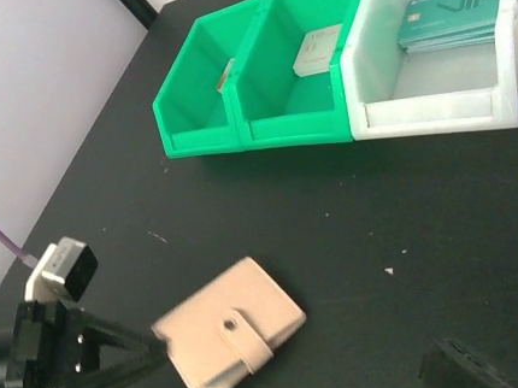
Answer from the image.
What is the depth value of the teal credit card at pixel <464, 9>? (Unit: cm) Format: JSON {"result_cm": 40.9}
What is the depth value of the white bin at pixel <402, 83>? (Unit: cm) Format: JSON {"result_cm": 43.0}
left or right for the white bin
Format: JSON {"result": "right"}
Quick one: lateral offset from the jaws to the teal credit card at pixel <464, 9>? (Unit: cm) Format: JSON Use signs: + is right. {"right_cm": 22.5}
